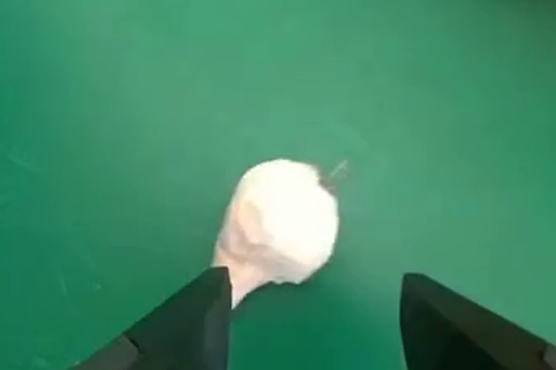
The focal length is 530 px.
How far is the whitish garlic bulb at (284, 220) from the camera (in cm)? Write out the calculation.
Physical span ≈ 4.4 cm
Edges: (216, 247), (337, 201)
Span in the image = sqrt((337 - 216)^2 + (247 - 201)^2) = 129 px
Depth = focal length * physical span / span in the image = 530 * 4.4 / 129 = 18.1 cm
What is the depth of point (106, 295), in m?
0.203
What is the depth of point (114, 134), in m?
0.212
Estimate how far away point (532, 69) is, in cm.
21.3
